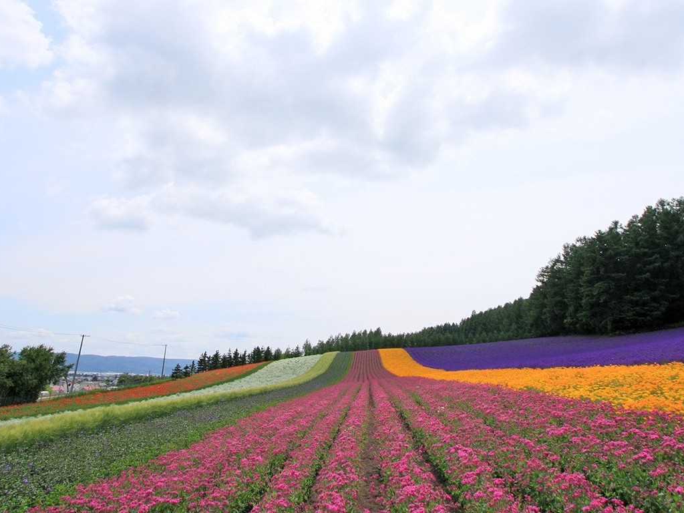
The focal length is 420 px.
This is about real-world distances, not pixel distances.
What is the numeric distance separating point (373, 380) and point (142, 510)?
33737 millimetres

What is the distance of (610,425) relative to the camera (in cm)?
834

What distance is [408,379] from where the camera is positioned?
109 feet

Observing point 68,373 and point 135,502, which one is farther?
point 68,373

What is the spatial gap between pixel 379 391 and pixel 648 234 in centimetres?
4201

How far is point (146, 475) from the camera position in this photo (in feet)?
28.3

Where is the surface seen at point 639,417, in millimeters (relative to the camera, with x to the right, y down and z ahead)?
(6332, 3433, 8657)

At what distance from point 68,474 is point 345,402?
13.5 meters

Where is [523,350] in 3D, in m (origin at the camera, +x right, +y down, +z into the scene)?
(20.24, 10.48, 45.78)

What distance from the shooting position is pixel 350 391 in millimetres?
27802

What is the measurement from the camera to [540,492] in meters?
6.34

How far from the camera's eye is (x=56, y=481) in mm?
8736

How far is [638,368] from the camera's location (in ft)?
56.3

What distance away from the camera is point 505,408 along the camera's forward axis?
1261cm

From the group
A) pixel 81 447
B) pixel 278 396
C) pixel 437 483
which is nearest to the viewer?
pixel 437 483

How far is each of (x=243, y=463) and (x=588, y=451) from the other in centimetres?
643

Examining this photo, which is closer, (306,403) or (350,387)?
(306,403)

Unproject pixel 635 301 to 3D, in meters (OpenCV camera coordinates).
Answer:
(33.36, 5.15, 46.25)

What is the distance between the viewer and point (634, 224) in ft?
165

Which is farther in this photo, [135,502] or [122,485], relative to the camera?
[122,485]

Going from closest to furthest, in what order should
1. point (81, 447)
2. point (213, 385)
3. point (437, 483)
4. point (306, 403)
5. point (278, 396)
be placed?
point (437, 483) → point (81, 447) → point (306, 403) → point (278, 396) → point (213, 385)

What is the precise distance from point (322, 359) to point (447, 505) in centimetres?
6622

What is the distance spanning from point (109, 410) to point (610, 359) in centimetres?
2584
